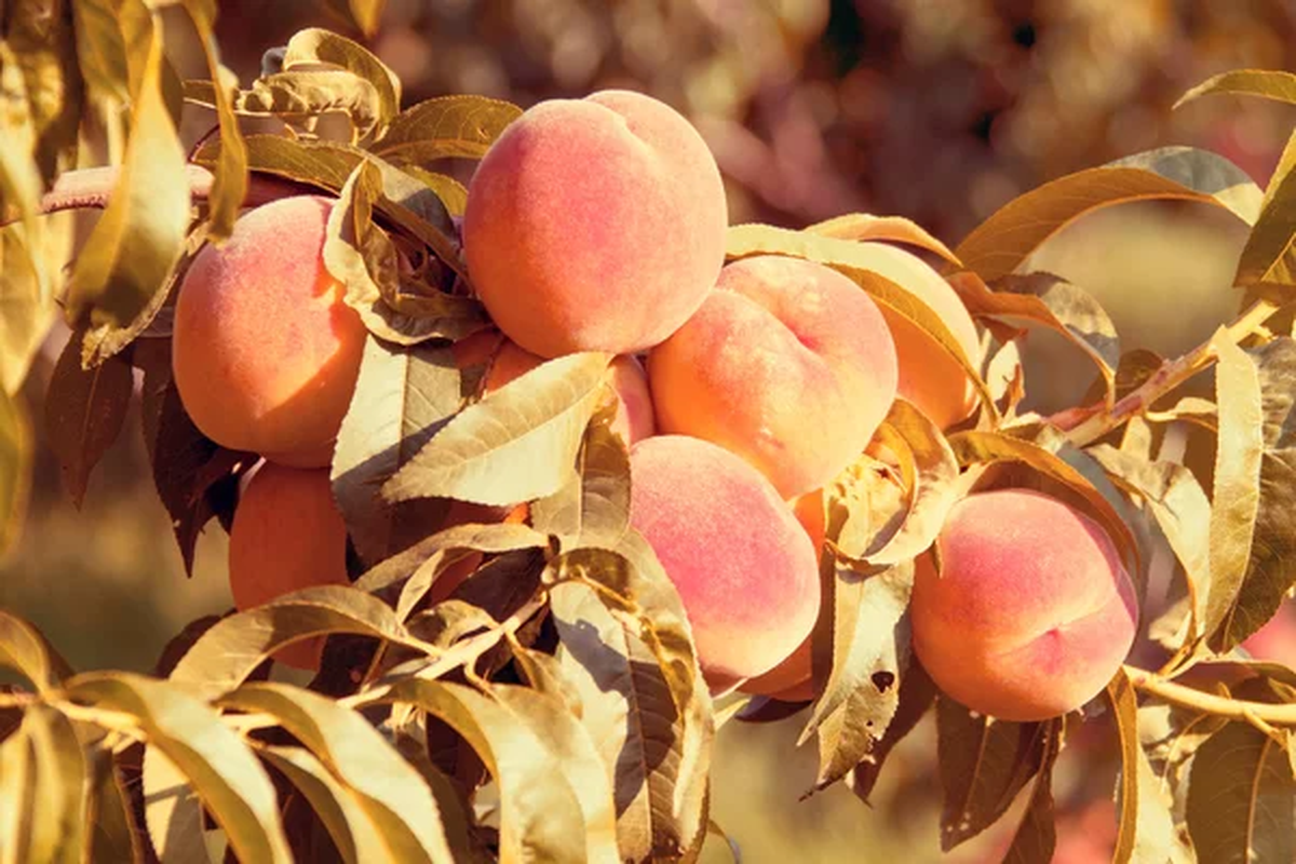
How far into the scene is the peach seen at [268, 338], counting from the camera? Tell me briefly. Along the camera's viewing axis, the peach seen at [268, 338] is 63.5 centimeters out.
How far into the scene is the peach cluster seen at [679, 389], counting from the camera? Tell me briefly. Along the camera's viewing axis, the peach cluster seen at [679, 389] is 67.9 centimeters out.
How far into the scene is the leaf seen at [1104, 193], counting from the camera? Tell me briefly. Along the camera's viewing axis, the leaf seen at [1104, 193] is 77.7 centimeters out.
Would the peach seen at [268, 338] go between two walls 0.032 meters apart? No.
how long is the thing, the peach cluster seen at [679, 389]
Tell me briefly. Measured along its longest side, the peach cluster seen at [679, 389] is about 25.6 centimeters.
